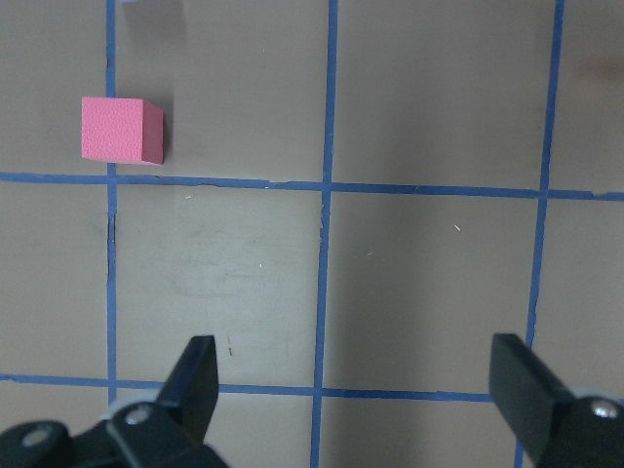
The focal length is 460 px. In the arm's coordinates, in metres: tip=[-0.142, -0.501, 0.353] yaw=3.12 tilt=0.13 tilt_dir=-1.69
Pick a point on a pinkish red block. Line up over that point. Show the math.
Pinkish red block: pixel (119, 128)
Going straight down, the gripper lands at: (333, 243)
Error right in the picture ≈ -0.209 m
Error up in the picture ≈ 0.122 m
Picture right, in the arm's axes = (cos(yaw), sin(yaw)) = (cos(3.12), sin(3.12)) = (-1.000, 0.022)
Picture up, in the arm's axes = (-sin(yaw), cos(yaw)) = (-0.022, -1.000)
Move = error right × picture right + error up × picture up = -0.209 × (-1.000, 0.022) + 0.122 × (-0.022, -1.000) = (0.206, -0.127) m
Target = tip + move = (-0.142, -0.501) + (0.206, -0.127) = (0.064, -0.628) m
Length of the move = √(0.206² + (-0.127)²) = 0.242 m
Lined up before moving (within 0.02 m)? 0.242 ≥ 0.02, so no
